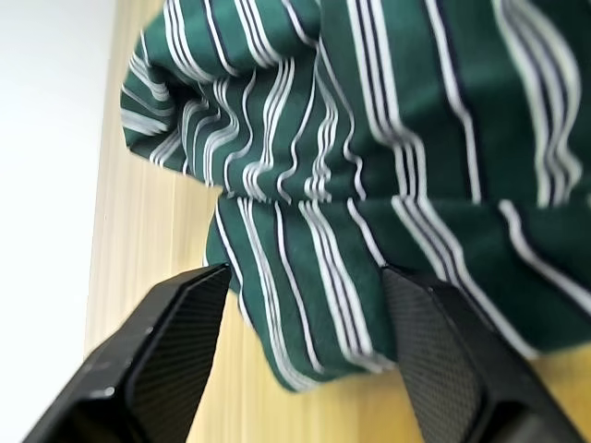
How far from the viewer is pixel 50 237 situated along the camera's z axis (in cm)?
57.8

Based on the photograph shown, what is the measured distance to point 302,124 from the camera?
0.116 metres

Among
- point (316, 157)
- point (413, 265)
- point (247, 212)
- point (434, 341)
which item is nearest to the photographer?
point (434, 341)

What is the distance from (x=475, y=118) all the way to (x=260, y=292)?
102mm

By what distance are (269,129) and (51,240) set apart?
673mm

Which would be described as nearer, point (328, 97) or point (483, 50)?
point (483, 50)

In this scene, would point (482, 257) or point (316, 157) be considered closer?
point (482, 257)

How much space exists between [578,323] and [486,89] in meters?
0.063

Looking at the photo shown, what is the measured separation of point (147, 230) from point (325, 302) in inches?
10.83

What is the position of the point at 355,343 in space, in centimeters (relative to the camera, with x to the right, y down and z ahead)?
(1.9, 3.5, 9.3)

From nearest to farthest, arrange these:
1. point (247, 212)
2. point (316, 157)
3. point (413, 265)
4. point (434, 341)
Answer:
point (434, 341)
point (413, 265)
point (316, 157)
point (247, 212)

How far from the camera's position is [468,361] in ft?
0.167

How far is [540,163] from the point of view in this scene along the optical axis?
2.82 inches

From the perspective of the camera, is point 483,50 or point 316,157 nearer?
point 483,50

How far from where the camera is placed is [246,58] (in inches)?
5.16

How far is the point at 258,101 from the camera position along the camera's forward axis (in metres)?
0.140

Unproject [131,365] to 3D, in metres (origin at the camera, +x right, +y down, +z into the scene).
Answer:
(-0.031, 0.024, 0.052)

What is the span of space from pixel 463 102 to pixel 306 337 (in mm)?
91

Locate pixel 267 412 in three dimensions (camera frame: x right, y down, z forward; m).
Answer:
(-0.016, 0.087, 0.140)

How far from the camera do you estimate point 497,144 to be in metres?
0.076

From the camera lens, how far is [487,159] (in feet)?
0.250

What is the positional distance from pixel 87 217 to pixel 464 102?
75.3 cm

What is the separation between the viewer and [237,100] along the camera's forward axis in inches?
5.87
